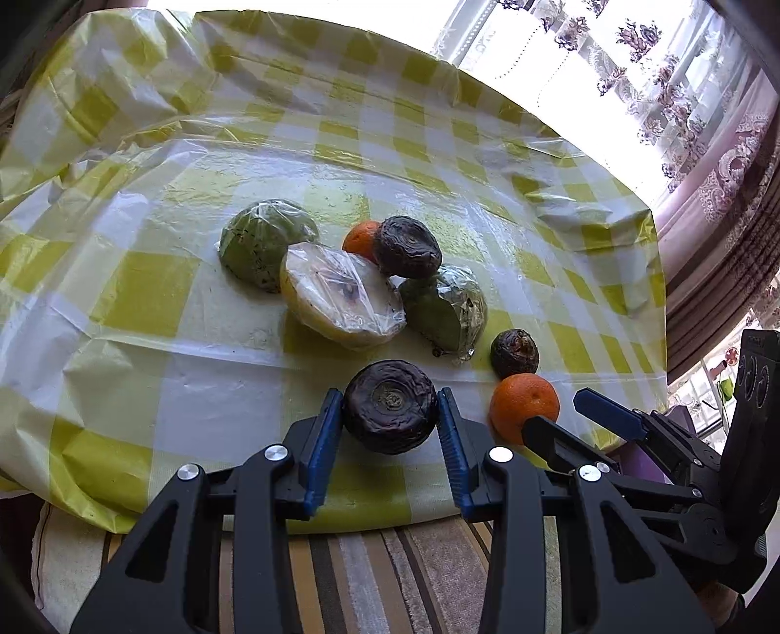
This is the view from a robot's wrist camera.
Looking at the picture, what's the actual width of the pale bagged fruit seen at (340,293)? 63mm.
Looking at this photo, what's the depth of the dark wrinkled round fruit seen at (391,408)? 110mm.
Quick one: is the dark wrinkled round fruit seen at (391,408) under 20mm wide? Return a boolean. False
Find the depth of the small orange fruit seen at (521,397). 147mm.
